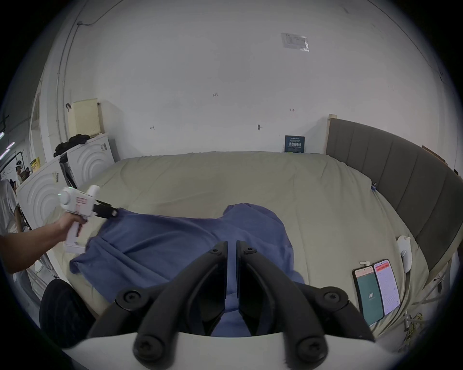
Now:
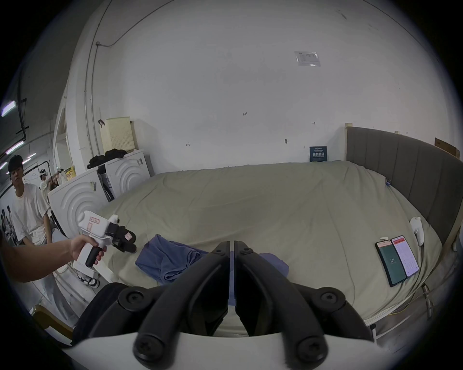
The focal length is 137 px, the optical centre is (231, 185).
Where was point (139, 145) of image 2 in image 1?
[105, 129]
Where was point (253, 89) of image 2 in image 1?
[227, 68]
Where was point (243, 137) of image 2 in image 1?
[211, 121]
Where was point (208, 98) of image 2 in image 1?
[177, 77]
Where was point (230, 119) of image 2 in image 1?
[198, 100]
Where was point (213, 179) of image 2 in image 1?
[171, 167]
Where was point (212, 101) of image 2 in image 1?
[180, 79]
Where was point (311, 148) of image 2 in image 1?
[287, 137]
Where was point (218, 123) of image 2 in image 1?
[185, 105]
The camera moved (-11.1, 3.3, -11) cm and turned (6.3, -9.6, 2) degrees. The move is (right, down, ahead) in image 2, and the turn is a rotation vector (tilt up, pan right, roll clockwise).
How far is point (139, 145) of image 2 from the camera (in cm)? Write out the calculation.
Match in image 1: (105, 129)
Lens distortion: too large to triangulate
Depth ~ 155.3 cm
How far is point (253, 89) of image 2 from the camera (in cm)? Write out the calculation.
Match in image 1: (227, 68)
Lens distortion: too large to triangulate
Depth ~ 101.1 cm
